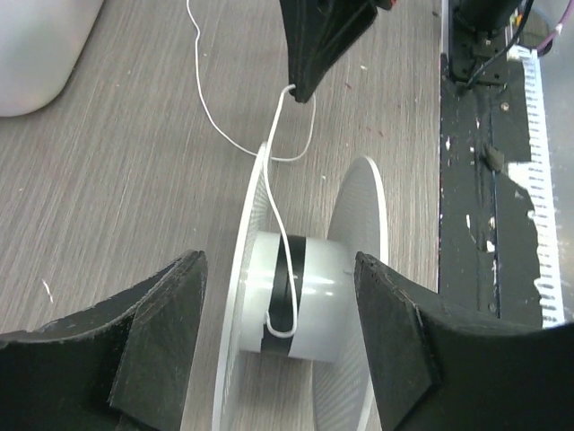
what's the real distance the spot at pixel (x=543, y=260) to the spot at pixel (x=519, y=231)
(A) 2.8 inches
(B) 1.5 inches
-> (B) 1.5 inches
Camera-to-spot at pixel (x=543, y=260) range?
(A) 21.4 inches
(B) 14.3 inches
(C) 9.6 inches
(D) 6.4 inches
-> (B) 14.3 inches
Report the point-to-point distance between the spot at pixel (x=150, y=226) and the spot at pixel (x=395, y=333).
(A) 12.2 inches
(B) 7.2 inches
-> (A) 12.2 inches
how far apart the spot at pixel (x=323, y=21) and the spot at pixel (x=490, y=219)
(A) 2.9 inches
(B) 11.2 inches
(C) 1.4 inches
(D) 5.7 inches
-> (B) 11.2 inches
